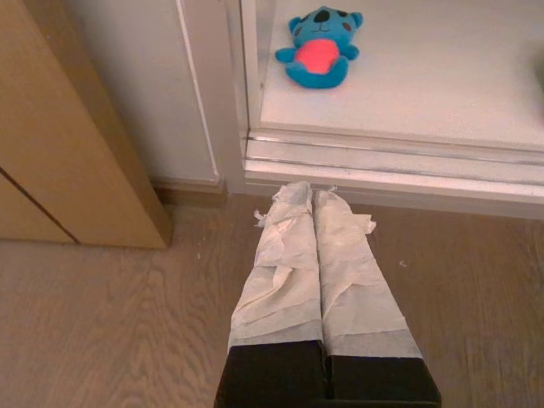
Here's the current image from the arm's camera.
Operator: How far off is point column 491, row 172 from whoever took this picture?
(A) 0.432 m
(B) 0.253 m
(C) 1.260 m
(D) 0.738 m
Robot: D
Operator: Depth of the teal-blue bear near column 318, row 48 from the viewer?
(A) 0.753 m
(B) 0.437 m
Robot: A
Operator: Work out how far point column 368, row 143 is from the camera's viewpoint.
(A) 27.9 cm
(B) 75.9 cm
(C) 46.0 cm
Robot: B
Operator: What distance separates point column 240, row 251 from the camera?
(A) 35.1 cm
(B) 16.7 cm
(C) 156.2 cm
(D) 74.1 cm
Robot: D
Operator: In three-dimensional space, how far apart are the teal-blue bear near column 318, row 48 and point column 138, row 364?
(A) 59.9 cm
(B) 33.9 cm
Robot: A
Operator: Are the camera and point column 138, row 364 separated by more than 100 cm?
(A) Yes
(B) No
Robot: B
